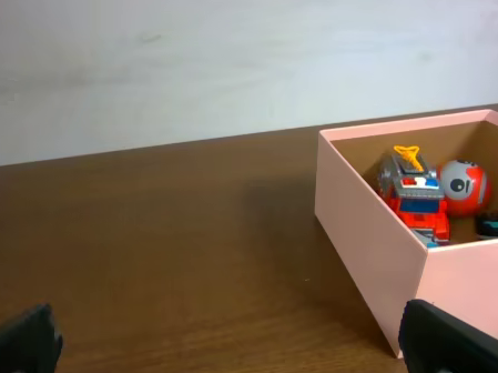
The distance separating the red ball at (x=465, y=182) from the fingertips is 0.352 m.
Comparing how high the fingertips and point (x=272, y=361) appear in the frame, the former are higher.
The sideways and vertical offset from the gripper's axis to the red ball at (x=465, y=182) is 0.232 m to the right and 0.075 m down.
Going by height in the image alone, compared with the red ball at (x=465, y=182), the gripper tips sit lower.
